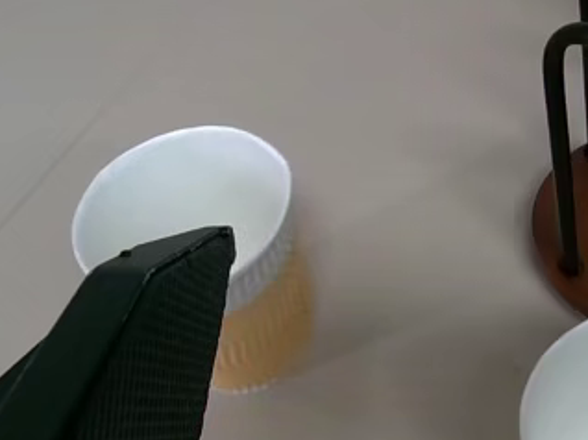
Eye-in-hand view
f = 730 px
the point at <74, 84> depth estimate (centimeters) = 45.2
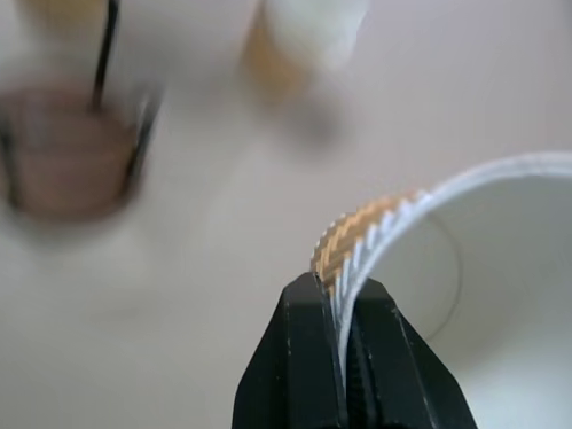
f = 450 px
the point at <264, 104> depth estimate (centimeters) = 36.0
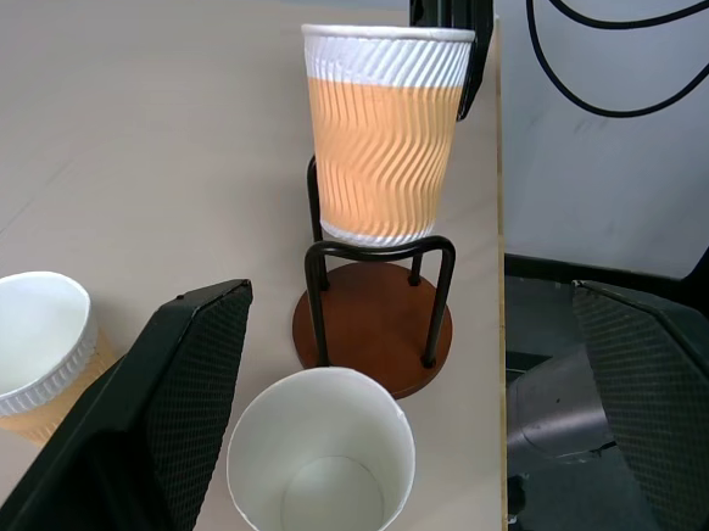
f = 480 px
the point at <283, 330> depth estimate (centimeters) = 32.1
